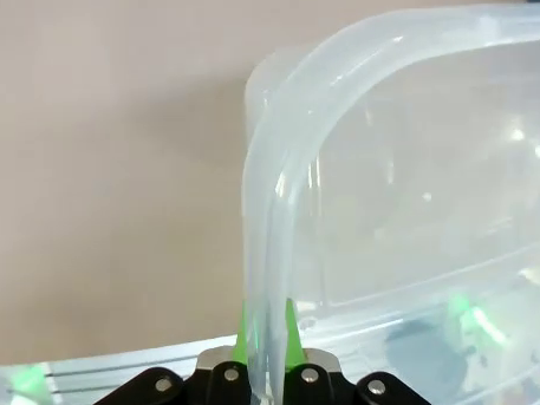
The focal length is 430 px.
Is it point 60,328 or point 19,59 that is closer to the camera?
point 19,59

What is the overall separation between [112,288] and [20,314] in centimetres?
9.4

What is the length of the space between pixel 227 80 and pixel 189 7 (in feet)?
0.217

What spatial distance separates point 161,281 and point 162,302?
2.1 centimetres

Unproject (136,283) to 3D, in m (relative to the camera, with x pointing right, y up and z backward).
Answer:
(-0.114, -0.069, -0.350)

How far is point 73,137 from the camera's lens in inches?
12.15

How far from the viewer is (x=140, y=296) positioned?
353 millimetres

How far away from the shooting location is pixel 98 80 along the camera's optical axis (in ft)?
0.994

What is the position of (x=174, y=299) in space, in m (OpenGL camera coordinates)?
(-0.083, -0.084, -0.361)

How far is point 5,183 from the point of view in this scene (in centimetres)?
30.2

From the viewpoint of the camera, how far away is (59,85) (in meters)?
0.296

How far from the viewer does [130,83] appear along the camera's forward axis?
0.310m

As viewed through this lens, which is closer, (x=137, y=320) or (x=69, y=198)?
(x=69, y=198)

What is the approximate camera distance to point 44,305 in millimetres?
334

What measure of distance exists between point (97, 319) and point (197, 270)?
0.102 m

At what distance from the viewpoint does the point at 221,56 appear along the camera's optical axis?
0.321 m

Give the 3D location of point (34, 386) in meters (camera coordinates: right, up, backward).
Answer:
(-0.317, -0.249, -0.482)

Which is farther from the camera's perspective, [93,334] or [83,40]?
[93,334]

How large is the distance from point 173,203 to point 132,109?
8.3 centimetres

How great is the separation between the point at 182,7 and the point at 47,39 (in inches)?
4.26

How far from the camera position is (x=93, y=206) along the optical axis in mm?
325
